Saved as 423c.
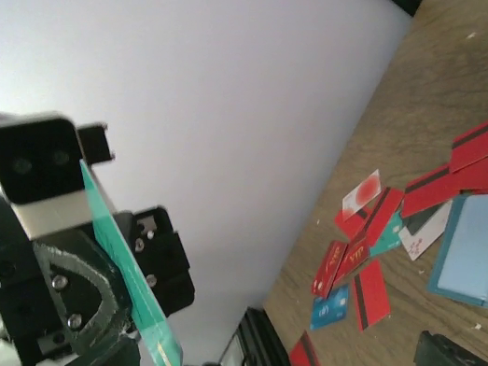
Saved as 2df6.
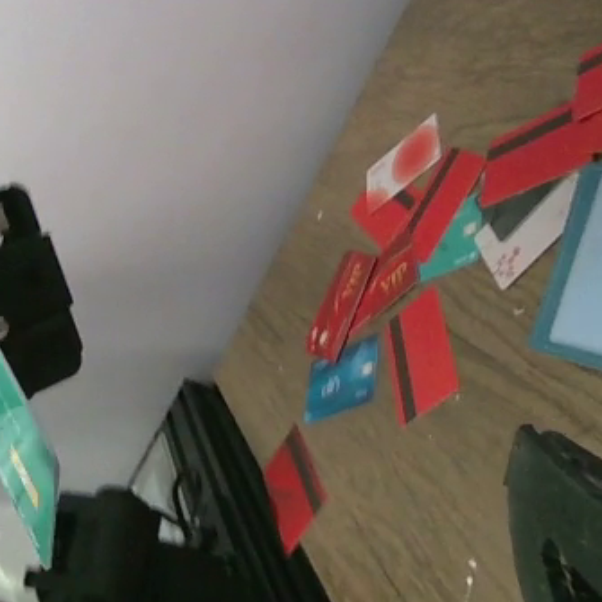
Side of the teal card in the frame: left.
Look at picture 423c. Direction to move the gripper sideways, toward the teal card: left.
